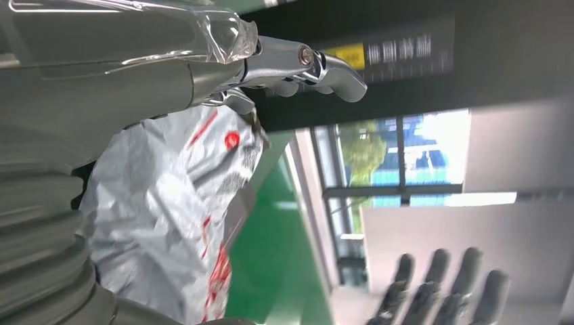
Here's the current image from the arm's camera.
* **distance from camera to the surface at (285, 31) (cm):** 32
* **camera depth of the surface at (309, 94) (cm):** 35
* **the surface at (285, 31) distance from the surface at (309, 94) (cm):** 7
